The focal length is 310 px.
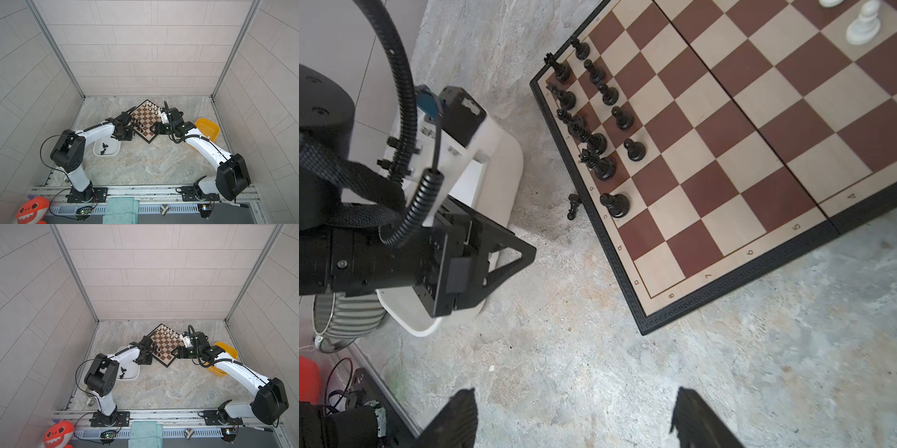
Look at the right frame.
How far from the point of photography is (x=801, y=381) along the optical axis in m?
0.212

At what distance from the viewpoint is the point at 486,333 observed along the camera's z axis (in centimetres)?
35.5

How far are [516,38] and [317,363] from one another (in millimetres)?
667

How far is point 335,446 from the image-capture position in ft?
1.149

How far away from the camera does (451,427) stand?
0.070 meters

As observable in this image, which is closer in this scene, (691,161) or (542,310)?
(691,161)

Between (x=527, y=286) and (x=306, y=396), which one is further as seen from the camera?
(x=306, y=396)

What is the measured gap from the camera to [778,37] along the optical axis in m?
0.240

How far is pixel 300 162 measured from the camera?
128 mm

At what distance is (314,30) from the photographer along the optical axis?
48.9 cm

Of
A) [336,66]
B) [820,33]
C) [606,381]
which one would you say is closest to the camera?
[820,33]

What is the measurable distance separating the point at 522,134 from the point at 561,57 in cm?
9.4

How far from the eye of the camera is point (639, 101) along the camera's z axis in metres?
0.286

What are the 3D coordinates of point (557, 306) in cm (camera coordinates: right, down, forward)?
(-4.3, 8.1, 31.3)

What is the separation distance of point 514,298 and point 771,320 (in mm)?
248

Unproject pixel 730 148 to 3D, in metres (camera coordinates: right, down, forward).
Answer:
(0.098, -0.052, 0.242)

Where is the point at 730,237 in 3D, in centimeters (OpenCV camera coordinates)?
(9.4, 1.0, 23.2)

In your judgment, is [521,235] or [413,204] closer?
[413,204]

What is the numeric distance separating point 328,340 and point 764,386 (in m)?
0.563

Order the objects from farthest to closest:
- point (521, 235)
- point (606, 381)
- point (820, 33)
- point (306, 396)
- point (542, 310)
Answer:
point (306, 396) → point (521, 235) → point (542, 310) → point (606, 381) → point (820, 33)

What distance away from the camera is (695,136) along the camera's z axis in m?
0.257

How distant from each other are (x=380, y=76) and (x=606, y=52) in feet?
1.714

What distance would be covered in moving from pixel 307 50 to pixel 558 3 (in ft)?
1.484
